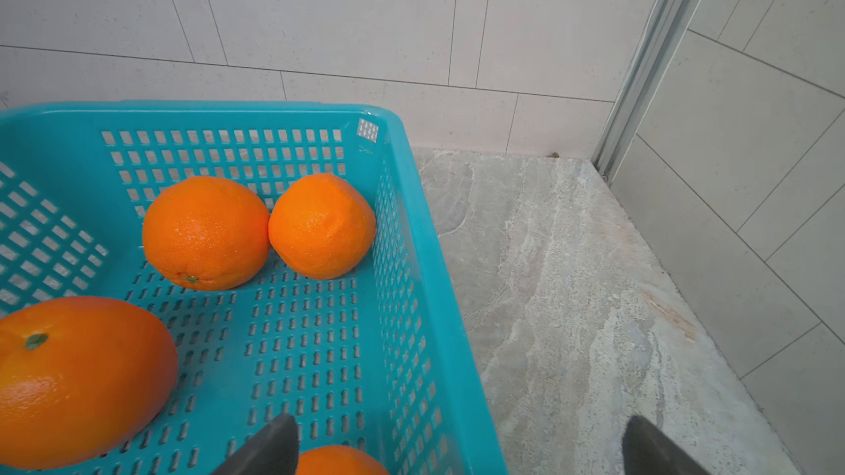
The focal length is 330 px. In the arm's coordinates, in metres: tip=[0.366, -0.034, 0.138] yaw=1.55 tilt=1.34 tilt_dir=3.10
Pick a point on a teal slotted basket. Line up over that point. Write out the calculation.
Teal slotted basket: pixel (348, 353)
Going straight down, the gripper lands at: (455, 447)
Offset right in the picture ≈ -0.066 m
Offset up in the picture ≈ 0.087 m
Picture right, in the arm's axes = (cos(yaw), sin(yaw)) = (cos(1.55), sin(1.55)) = (0.021, 1.000)
Picture up, in the arm's axes = (-sin(yaw), cos(yaw)) = (-1.000, 0.021)
Move = offset right * picture right + offset up * picture up = -0.066 * (0.021, 1.000) + 0.087 * (-1.000, 0.021) = (-0.088, -0.064) m
New position = tip + move = (0.366, -0.034) + (-0.088, -0.064) = (0.278, -0.098) m
Distance to move = sqrt((-0.088)^2 + (-0.064)^2) = 0.109 m
Lined up before the move (within 0.02 m)? 0.109 >= 0.02, so no
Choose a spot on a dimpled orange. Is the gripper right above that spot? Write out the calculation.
Dimpled orange: pixel (322, 224)
Going straight down, the gripper lands at: (455, 447)
Offset right in the picture ≈ -0.091 m
Offset up in the picture ≈ 0.139 m
Picture right, in the arm's axes = (cos(yaw), sin(yaw)) = (cos(1.55), sin(1.55)) = (0.021, 1.000)
Picture up, in the arm's axes = (-sin(yaw), cos(yaw)) = (-1.000, 0.021)
Move = offset right * picture right + offset up * picture up = -0.091 * (0.021, 1.000) + 0.139 * (-1.000, 0.021) = (-0.141, -0.088) m
New position = tip + move = (0.366, -0.034) + (-0.141, -0.088) = (0.225, -0.122) m
Distance to move = sqrt((-0.141)^2 + (-0.088)^2) = 0.166 m
Lined up (within 0.02 m)? 0.166 >= 0.02, so no
